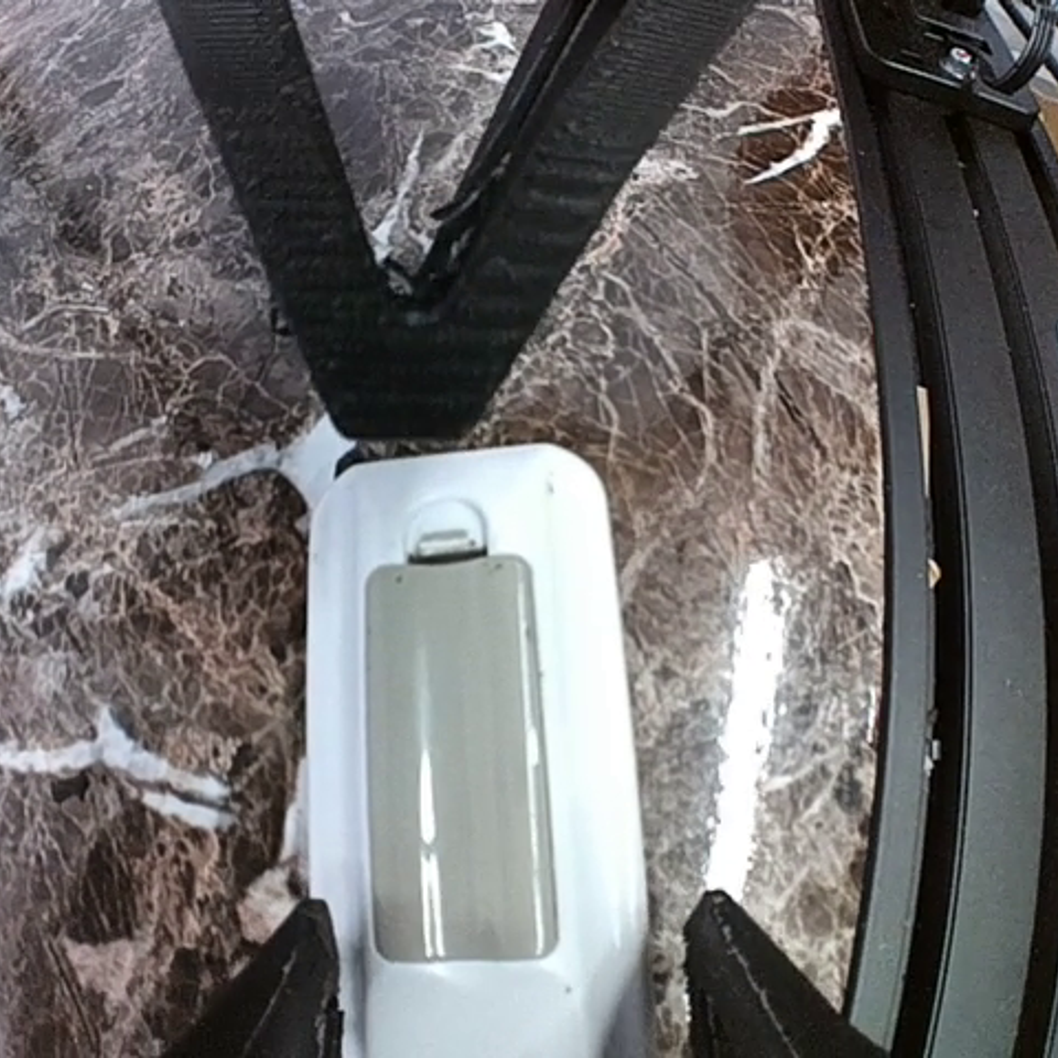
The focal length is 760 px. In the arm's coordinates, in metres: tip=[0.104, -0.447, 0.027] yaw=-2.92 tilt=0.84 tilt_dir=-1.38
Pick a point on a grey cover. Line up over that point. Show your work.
Grey cover: pixel (452, 761)
Spot straight below the gripper: (517, 932)
Error right in the image: about -0.009 m
Error up in the image: about 0.025 m
Image right, in the arm's axes = (cos(yaw), sin(yaw)) = (cos(-2.92), sin(-2.92)) = (-0.976, -0.220)
Image up, in the arm's axes = (-sin(yaw), cos(yaw)) = (0.220, -0.976)
Move = error right * image right + error up * image up = -0.009 * (-0.976, -0.220) + 0.025 * (0.220, -0.976) = (0.014, -0.022) m
Goal = tip + move = (0.104, -0.447) + (0.014, -0.022) = (0.118, -0.469) m
Distance to move = sqrt(0.014^2 + (-0.022)^2) = 0.026 m
Lined up already (within 0.02 m)? 0.026 >= 0.02, so no
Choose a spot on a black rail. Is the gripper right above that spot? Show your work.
Black rail: pixel (959, 549)
Spot straight below the gripper: (517, 932)
Error right in the image: about 0.092 m
Error up in the image: about 0.062 m
Image right, in the arm's axes = (cos(yaw), sin(yaw)) = (cos(-2.92), sin(-2.92)) = (-0.976, -0.220)
Image up, in the arm's axes = (-sin(yaw), cos(yaw)) = (0.220, -0.976)
Move = error right * image right + error up * image up = 0.092 * (-0.976, -0.220) + 0.062 * (0.220, -0.976) = (-0.076, -0.081) m
Goal = tip + move = (0.104, -0.447) + (-0.076, -0.081) = (0.028, -0.528) m
Distance to move = sqrt((-0.076)^2 + (-0.081)^2) = 0.111 m
Lined up (within 0.02 m)? 0.111 >= 0.02, so no
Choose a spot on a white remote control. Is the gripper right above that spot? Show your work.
White remote control: pixel (474, 549)
Spot straight below the gripper: (517, 932)
Error right in the image: about -0.005 m
Error up in the image: about 0.054 m
Image right, in the arm's axes = (cos(yaw), sin(yaw)) = (cos(-2.92), sin(-2.92)) = (-0.976, -0.220)
Image up, in the arm's axes = (-sin(yaw), cos(yaw)) = (0.220, -0.976)
Move = error right * image right + error up * image up = -0.005 * (-0.976, -0.220) + 0.054 * (0.220, -0.976) = (0.017, -0.052) m
Goal = tip + move = (0.104, -0.447) + (0.017, -0.052) = (0.121, -0.499) m
Distance to move = sqrt(0.017^2 + (-0.052)^2) = 0.055 m
Lined up (within 0.02 m)? 0.055 >= 0.02, so no
